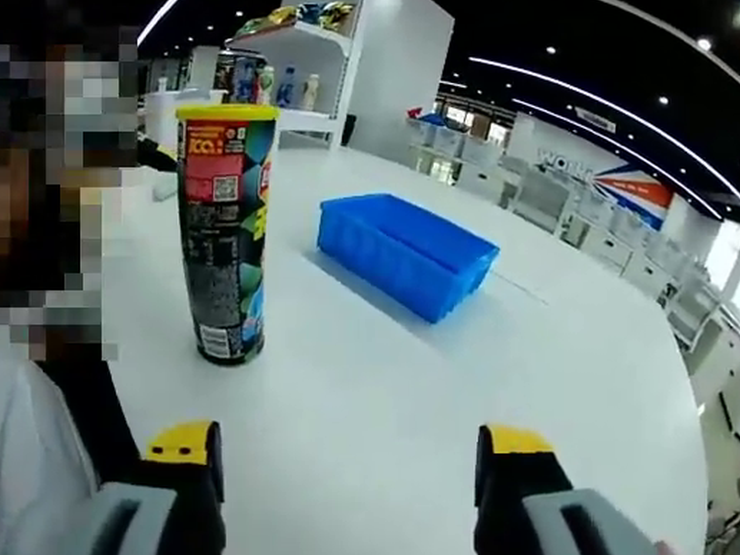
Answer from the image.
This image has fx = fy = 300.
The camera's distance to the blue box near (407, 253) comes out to 0.347 m.
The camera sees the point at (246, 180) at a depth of 0.166 m.
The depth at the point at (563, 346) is 0.374 m.
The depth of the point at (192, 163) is 0.148 m.
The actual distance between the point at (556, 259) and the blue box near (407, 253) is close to 0.591 m.
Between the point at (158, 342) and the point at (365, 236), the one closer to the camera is the point at (158, 342).
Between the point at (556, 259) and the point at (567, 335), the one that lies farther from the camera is the point at (556, 259).
